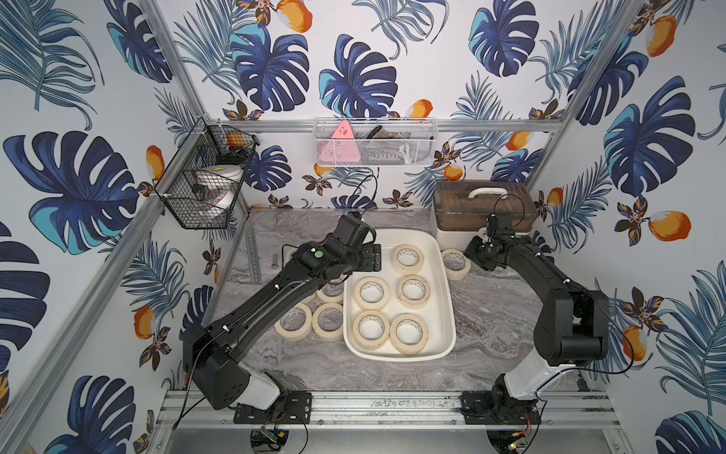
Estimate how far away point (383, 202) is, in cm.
123.4
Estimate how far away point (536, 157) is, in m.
1.061
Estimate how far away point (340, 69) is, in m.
0.832
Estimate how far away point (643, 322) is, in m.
0.675
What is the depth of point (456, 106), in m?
0.917
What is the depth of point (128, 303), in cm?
65.6
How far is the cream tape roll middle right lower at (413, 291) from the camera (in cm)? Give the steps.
Real size ≈ 11.1 cm
Edge pixels: (401, 279), (425, 303)
Apparent size = √((425 - 401)² + (303 - 279)²) = 34 px
Focal length ≈ 280 px
Distance from the camera = focal length · real size / apparent size = 280 · 11.1 / 34 = 91.4 cm
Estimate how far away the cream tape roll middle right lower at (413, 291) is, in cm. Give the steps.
Real size ≈ 12.0 cm
Edge pixels: (401, 303), (425, 279)
Apparent size = √((425 - 401)² + (303 - 279)²) = 34 px
Distance from the camera = focal length · real size / apparent size = 280 · 12.0 / 34 = 98.8 cm
